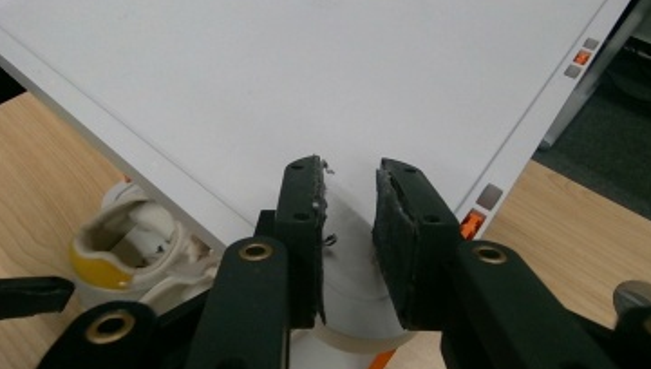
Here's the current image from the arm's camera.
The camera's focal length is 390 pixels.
Camera distance of point column 140, row 181? Round it.

Around 12 centimeters.

Along the viewing direction, how far away is point column 500, row 96? Round it.

Around 15 centimeters.

Pick the nearer of point column 621, row 123 and point column 78, row 131.

Point column 78, row 131.

distance point column 621, row 123 and point column 476, row 33
Round it.

Around 142 centimeters.

